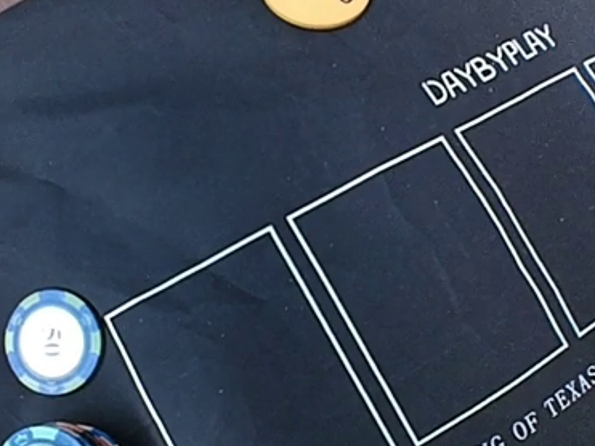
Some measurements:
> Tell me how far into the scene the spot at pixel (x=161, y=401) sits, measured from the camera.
181 millimeters.
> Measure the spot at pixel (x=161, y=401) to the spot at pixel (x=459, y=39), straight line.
191 millimeters.
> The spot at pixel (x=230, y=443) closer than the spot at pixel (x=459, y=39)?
Yep.
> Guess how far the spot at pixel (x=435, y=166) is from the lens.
207 millimeters.
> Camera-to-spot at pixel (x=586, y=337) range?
189 millimeters.
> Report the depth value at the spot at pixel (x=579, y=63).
222 millimeters.
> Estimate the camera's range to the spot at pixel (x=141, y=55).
216 millimeters.
